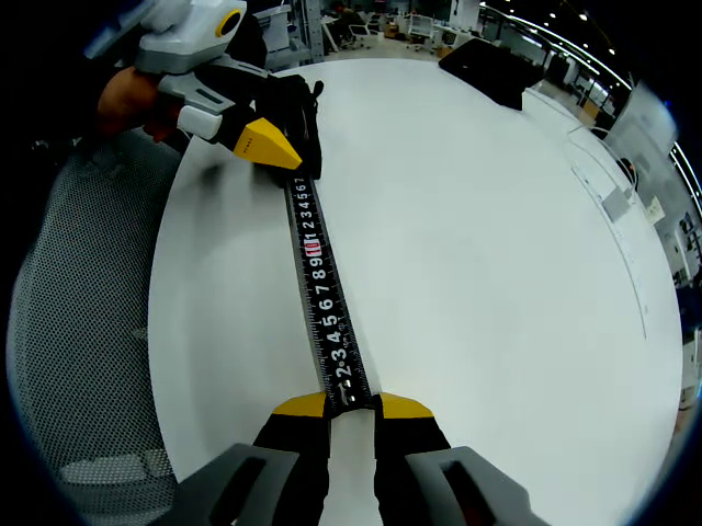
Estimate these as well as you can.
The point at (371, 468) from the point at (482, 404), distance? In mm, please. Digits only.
80

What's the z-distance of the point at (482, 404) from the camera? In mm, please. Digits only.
117

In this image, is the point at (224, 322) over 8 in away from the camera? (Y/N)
N.

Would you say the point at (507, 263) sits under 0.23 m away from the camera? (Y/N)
Y.

